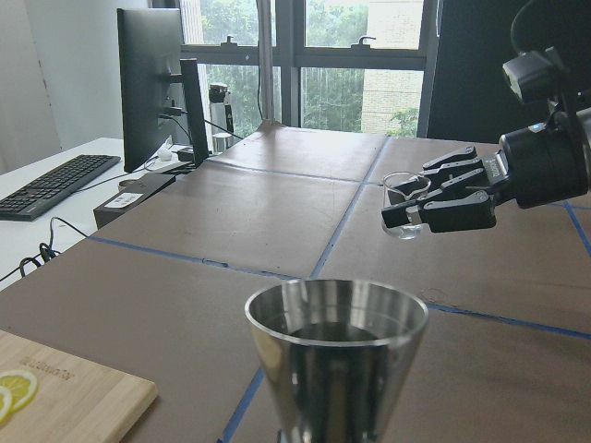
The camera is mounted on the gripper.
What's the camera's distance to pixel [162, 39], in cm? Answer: 100.6 centimeters
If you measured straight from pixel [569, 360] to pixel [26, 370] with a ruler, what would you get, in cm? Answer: 58.3 centimeters
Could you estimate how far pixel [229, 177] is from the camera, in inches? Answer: 38.5 inches
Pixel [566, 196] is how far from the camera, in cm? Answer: 38.8 centimeters
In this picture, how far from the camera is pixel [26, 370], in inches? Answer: 17.3 inches
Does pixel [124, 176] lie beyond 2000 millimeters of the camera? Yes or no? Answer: no
